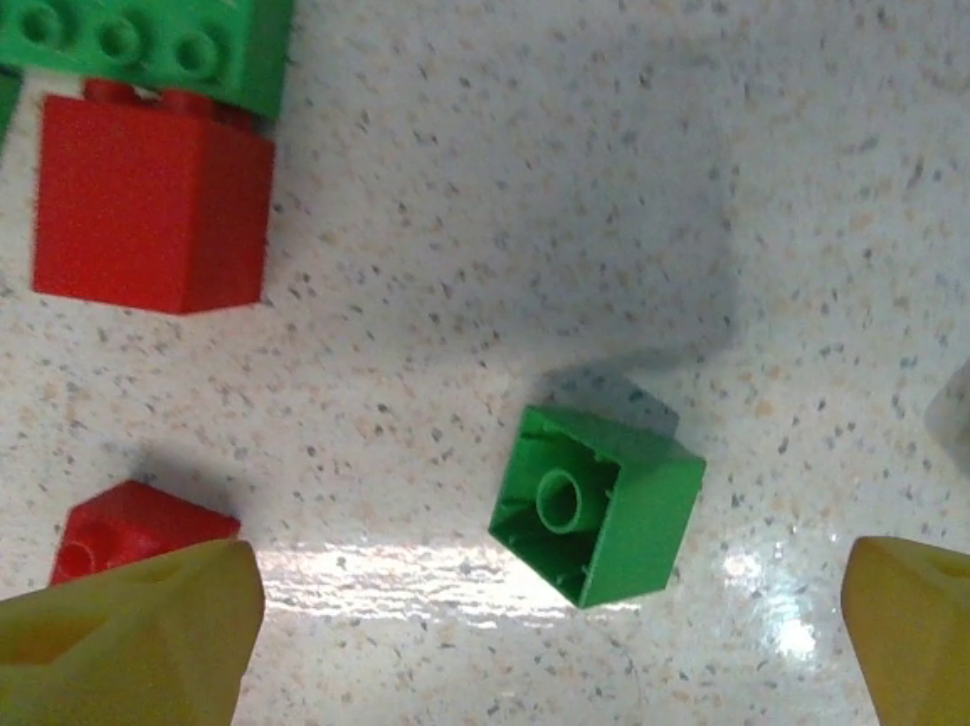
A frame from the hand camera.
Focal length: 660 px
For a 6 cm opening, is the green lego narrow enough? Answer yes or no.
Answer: yes
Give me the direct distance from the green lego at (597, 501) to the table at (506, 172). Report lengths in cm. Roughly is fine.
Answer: 8
